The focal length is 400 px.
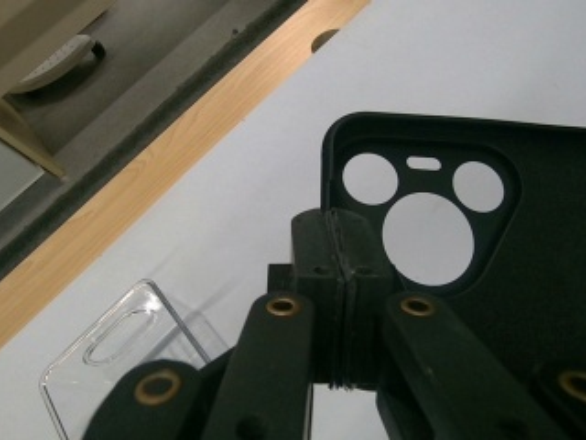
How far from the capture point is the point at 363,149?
114mm

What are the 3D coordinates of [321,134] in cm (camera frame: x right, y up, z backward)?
(2.7, 8.2, -38.3)

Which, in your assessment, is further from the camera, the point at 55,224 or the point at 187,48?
the point at 187,48

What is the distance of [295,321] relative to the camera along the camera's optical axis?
0.225 feet

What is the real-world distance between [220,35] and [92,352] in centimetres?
144.8

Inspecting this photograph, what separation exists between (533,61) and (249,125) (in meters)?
0.27

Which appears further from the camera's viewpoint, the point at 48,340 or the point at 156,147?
the point at 156,147

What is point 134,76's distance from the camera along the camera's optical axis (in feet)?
5.11

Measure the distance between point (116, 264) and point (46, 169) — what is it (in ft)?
3.89

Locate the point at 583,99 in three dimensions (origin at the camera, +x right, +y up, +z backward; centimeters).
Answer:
(23.7, 9.8, -32.5)

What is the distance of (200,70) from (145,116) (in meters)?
0.26

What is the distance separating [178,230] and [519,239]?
1.048 ft

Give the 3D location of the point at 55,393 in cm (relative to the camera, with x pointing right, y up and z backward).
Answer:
(-20.4, -14.9, -33.7)

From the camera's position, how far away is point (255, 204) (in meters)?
0.37

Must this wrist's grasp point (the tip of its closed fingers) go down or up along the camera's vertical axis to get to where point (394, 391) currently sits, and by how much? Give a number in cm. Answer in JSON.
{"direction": "down", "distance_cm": 2.4}

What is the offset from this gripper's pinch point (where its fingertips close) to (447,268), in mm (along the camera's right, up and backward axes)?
(106, -28, -180)

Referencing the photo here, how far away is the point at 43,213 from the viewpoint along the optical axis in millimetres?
1339

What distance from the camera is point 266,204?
364mm

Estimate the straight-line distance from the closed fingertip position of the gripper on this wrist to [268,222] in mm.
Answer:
243

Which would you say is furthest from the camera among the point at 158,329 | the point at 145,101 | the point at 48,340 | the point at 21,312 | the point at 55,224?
the point at 145,101

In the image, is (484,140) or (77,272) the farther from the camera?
(77,272)

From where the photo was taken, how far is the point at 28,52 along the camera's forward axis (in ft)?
3.74

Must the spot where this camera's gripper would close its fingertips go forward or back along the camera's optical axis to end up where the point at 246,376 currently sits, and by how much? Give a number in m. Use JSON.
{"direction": "back", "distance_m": 0.058}

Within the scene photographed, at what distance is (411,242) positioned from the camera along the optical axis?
31.1 cm

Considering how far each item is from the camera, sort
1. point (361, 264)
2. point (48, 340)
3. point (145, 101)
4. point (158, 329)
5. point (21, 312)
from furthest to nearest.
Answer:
point (145, 101)
point (21, 312)
point (48, 340)
point (158, 329)
point (361, 264)

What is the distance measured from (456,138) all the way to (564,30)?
1.150ft

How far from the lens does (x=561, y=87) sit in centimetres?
33.6
